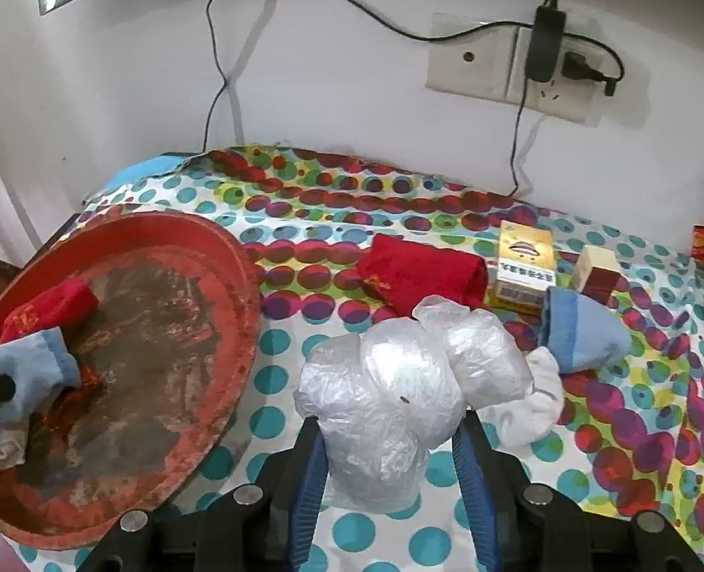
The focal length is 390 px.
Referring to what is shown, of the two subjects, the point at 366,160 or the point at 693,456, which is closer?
the point at 693,456

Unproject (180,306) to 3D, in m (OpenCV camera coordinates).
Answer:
(-0.151, 0.015, 0.321)

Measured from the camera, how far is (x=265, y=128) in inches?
18.58

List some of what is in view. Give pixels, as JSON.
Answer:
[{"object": "crumpled clear plastic bag", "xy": [392, 398]}]

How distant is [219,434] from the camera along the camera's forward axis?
20.3cm

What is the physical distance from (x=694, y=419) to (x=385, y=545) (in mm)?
266

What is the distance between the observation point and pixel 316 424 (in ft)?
0.352

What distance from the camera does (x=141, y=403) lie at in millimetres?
254

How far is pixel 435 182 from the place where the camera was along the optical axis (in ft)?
1.402

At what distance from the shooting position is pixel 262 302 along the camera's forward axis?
32.2 centimetres

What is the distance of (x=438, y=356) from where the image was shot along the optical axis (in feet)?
0.353

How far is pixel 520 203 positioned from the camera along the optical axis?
0.410 metres

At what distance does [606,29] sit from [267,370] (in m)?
0.431

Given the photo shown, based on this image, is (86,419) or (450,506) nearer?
(450,506)

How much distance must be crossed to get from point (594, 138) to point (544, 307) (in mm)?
215

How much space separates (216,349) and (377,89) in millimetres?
312

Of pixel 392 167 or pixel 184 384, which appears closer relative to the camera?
pixel 184 384

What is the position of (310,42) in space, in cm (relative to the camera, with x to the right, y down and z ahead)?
(-5.3, -27.3, 37.6)
